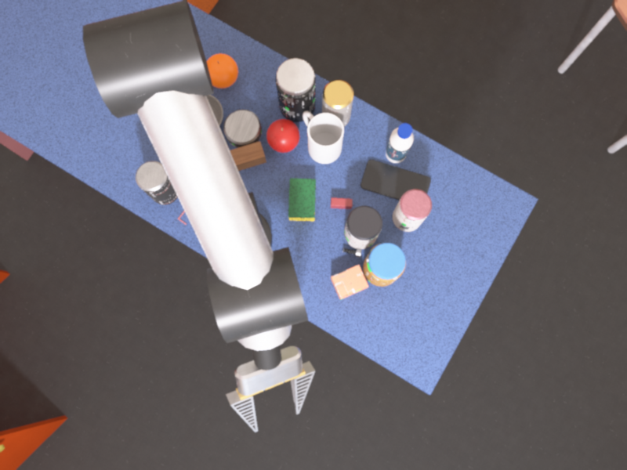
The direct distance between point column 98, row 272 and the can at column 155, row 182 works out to 4 feet.
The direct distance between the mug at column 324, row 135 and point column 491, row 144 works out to 4 feet.
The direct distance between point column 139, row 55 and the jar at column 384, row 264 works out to 2 feet.
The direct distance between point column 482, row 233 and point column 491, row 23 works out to 5 feet.
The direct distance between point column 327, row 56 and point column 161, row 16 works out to 6 feet.
